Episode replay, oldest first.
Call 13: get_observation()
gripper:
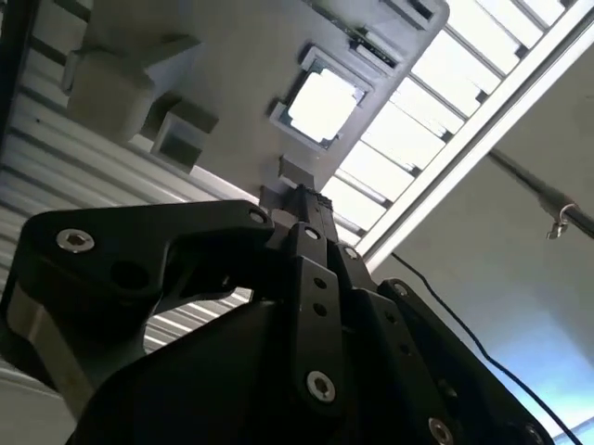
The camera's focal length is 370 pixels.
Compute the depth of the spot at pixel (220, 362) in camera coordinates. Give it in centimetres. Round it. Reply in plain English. Its depth is about 7 cm.
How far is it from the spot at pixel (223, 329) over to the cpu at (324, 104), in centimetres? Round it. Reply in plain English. 24 cm
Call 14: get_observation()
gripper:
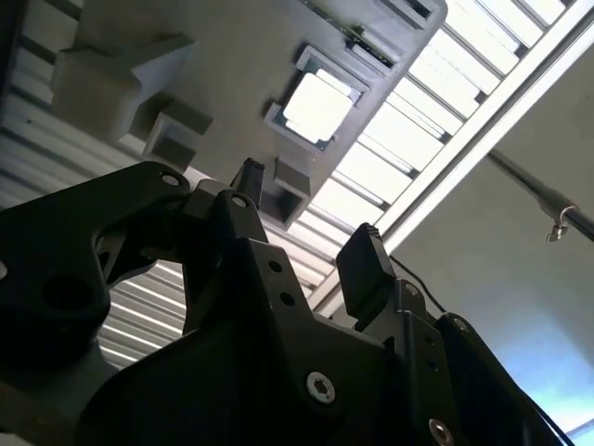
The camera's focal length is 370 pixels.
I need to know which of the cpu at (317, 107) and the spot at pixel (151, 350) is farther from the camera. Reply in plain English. The spot at pixel (151, 350) is more distant.
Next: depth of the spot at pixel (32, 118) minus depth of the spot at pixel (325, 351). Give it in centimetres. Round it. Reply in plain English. About 23 cm further away.
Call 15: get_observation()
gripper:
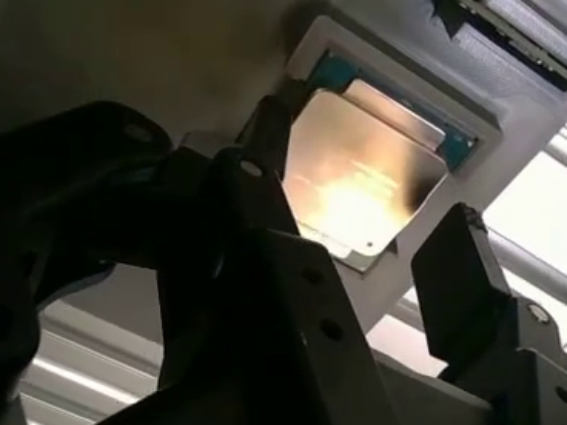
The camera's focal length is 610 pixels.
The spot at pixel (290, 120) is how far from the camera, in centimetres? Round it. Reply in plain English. Roughly 14 cm.
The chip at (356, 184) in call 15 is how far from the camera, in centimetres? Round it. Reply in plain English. Looks like 16 cm.
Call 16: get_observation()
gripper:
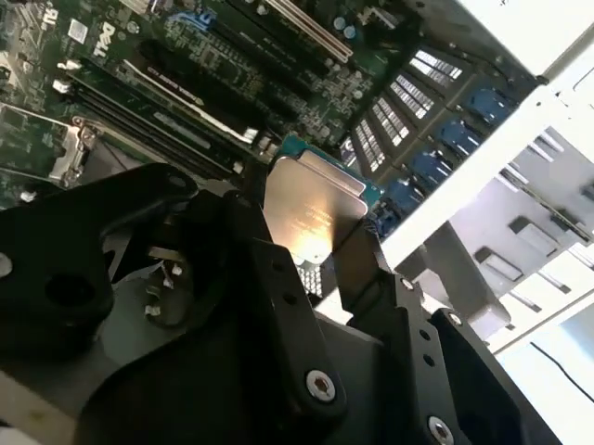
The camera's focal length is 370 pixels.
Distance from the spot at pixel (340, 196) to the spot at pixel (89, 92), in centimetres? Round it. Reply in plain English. I get 25 cm.
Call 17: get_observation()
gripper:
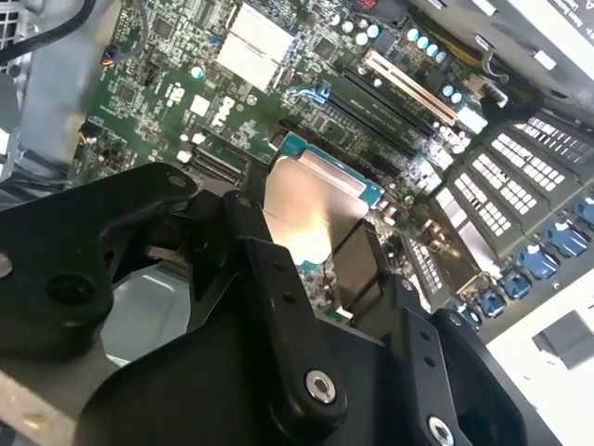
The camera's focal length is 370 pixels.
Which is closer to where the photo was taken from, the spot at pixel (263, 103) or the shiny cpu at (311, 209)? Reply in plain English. The shiny cpu at (311, 209), by the look of it.
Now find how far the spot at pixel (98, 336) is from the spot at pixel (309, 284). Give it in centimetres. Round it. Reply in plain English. It's about 33 cm.
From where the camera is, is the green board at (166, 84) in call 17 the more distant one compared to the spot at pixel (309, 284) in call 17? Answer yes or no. No.
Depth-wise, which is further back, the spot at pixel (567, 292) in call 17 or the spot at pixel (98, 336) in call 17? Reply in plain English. The spot at pixel (567, 292) in call 17 sits farther back.
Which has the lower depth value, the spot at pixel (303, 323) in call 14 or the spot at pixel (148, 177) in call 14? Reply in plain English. It's the spot at pixel (303, 323) in call 14.
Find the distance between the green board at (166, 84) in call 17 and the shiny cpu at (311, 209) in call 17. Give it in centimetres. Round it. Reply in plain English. Roughly 20 cm.
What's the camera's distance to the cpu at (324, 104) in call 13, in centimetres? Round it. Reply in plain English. Maybe 28 cm.
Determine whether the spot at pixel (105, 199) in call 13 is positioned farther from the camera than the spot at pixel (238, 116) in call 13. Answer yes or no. Yes.
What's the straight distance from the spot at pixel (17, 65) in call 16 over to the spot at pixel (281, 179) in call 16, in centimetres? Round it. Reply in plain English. It's about 28 cm.
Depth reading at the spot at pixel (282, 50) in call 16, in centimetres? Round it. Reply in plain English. The camera is 27 cm from the spot at pixel (282, 50) in call 16.
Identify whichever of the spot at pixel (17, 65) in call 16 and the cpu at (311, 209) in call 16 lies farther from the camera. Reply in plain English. I'd go with the spot at pixel (17, 65) in call 16.
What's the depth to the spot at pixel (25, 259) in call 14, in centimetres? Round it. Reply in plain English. It's 6 cm away.
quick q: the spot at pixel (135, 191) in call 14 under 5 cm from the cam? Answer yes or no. No.
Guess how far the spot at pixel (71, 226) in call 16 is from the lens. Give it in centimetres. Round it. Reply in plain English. Maybe 7 cm.
